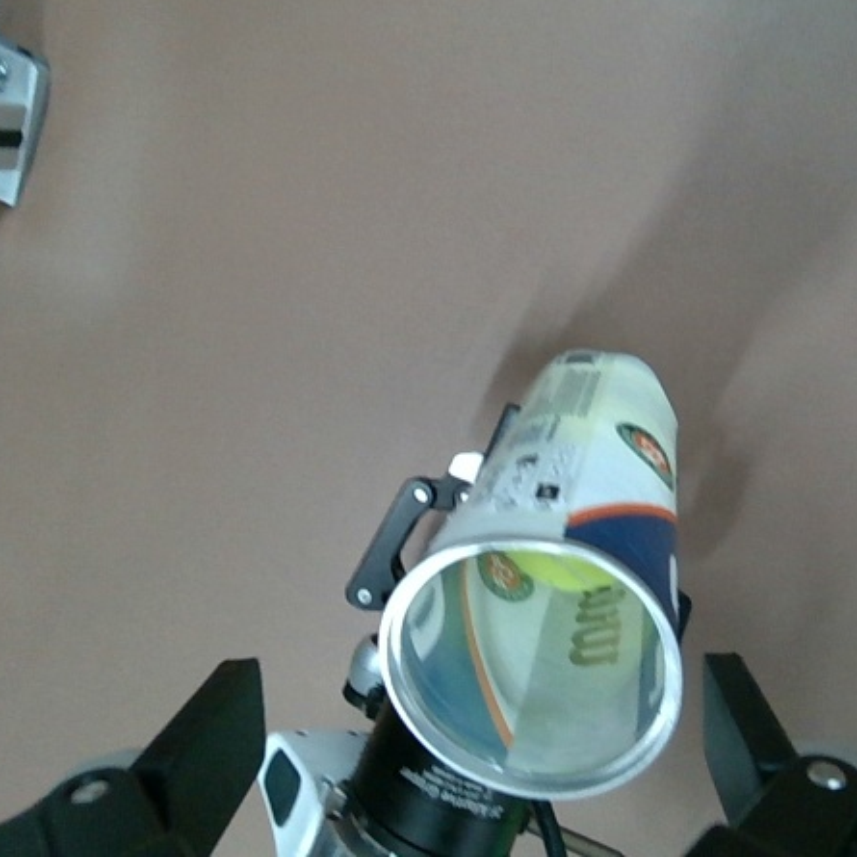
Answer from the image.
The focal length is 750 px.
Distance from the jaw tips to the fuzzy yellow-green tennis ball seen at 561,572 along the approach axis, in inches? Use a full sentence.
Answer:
The remaining forward travel before the fingers are even with the fuzzy yellow-green tennis ball seen at 561,572 is 2.9 inches.
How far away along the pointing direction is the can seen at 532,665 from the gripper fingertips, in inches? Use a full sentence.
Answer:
The fingertips would draw level with the can seen at 532,665 after a forward move of 2.2 inches.
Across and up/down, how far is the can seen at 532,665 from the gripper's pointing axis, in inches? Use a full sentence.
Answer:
In the gripper's frame, pointing the fingers straight at the can seen at 532,665 calls for a shift of 0.4 inches to the right and 1.1 inches down.
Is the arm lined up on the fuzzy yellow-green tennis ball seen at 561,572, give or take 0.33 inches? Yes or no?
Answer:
No
